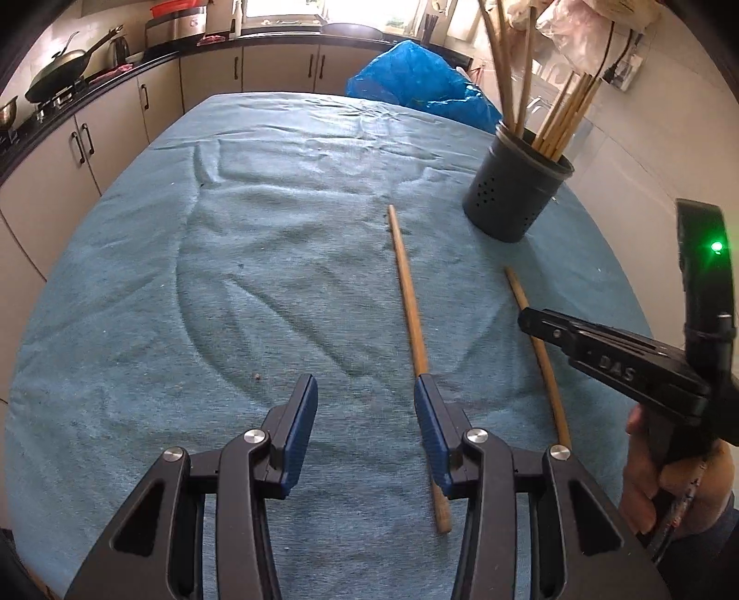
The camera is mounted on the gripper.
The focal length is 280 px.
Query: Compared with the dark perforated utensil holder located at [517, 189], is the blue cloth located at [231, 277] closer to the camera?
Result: yes
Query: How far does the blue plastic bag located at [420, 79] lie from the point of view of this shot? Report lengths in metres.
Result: 0.560 m
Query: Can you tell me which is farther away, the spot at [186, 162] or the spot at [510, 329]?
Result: the spot at [186, 162]
